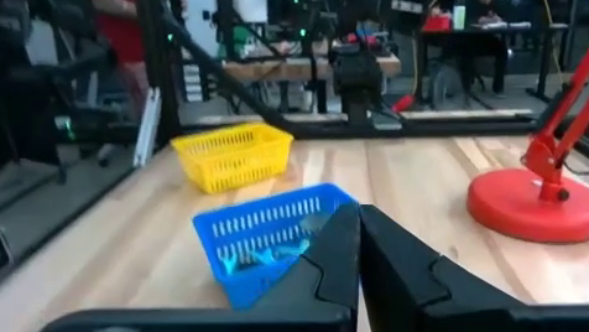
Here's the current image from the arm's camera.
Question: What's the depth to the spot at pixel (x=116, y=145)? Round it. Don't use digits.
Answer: eighty-four centimetres

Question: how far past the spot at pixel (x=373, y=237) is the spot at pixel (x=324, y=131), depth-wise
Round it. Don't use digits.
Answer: sixty-seven centimetres

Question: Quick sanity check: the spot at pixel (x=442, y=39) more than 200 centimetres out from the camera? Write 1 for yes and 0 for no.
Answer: 1

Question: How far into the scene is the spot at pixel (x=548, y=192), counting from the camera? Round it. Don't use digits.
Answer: forty-two centimetres

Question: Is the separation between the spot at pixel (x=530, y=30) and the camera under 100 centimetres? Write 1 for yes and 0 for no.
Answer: 0

